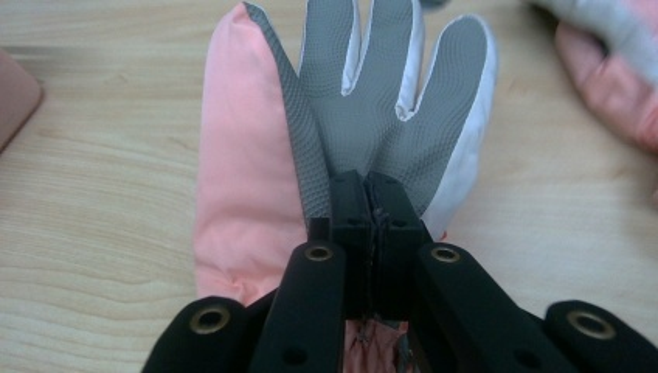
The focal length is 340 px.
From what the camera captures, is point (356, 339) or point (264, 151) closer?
point (356, 339)

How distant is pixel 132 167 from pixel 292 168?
0.558 feet

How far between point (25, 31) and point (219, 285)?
39.1 centimetres

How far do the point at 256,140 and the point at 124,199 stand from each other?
6.02 inches

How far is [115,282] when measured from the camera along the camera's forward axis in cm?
18.5

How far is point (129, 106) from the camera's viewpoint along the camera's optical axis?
0.26 m

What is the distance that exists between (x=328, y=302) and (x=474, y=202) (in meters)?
0.14

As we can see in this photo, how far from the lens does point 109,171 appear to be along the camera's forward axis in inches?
8.95

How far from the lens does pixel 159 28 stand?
0.31m

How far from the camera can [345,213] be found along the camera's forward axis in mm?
83

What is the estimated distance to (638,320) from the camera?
140 mm

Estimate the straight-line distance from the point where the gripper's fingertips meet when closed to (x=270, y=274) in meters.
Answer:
0.04

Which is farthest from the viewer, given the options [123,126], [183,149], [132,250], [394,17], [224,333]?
[123,126]

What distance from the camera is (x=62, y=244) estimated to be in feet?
0.67

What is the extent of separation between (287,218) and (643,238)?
165 millimetres

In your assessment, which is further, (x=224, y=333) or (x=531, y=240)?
(x=531, y=240)

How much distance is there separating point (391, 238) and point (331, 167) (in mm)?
47

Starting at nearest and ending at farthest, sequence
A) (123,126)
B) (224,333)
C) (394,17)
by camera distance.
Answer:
1. (224,333)
2. (394,17)
3. (123,126)

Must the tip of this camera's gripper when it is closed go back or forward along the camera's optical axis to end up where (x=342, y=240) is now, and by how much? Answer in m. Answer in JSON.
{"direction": "back", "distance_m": 0.034}

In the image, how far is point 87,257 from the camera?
0.20 metres

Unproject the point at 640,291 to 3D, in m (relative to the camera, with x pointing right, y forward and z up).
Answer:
(0.134, 0.145, -0.045)

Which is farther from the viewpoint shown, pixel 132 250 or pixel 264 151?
pixel 132 250

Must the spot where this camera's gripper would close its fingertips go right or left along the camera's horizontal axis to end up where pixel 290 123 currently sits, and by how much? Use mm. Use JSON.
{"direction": "left", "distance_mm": 21}

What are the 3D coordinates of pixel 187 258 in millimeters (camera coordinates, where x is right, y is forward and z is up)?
(-78, 186, -40)

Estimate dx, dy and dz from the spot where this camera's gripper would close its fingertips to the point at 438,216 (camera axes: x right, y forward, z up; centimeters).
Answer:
(2.8, 0.1, -0.4)

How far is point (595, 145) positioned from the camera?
18.2 centimetres

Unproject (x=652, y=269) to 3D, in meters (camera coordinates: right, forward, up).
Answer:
(0.143, 0.148, -0.037)
